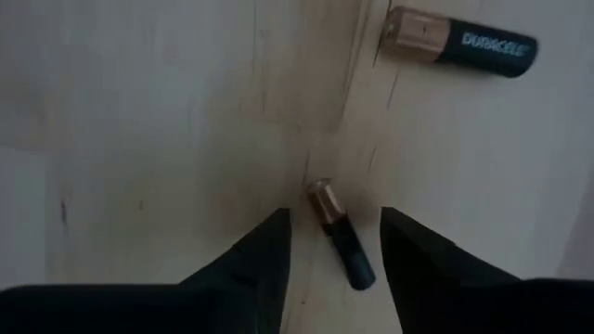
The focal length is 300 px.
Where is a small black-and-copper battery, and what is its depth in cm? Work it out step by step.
Position in the image: (339, 235)
Opposite edges: (315, 182), (368, 288)
Size in the image = √((368 - 315)² + (288 - 182)²) = 119 px
True size ≈ 4.5 cm
Distance from the camera = focal length · true size / size in the image = 300 · 4.5 / 119 = 11.3 cm
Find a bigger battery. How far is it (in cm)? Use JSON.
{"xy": [460, 42], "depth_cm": 9.2}
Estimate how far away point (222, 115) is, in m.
0.099
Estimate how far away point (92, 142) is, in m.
0.095
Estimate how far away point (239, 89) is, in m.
0.098
